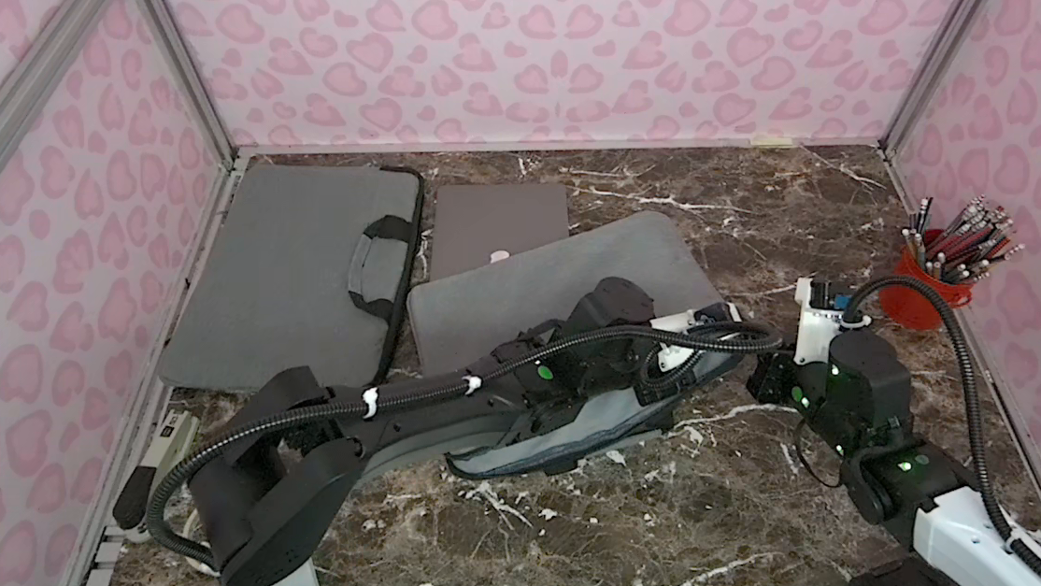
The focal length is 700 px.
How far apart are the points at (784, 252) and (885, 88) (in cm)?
35.7
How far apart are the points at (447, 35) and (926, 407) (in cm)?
86.7
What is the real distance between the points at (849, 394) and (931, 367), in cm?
42.1
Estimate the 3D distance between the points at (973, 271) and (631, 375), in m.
0.503
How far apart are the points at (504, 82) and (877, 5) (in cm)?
58.9
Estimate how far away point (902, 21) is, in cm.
108.9
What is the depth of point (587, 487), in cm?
86.5
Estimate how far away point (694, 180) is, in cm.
119.0
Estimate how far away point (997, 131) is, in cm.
101.8
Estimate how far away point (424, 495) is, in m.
0.860
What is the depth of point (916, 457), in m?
0.614
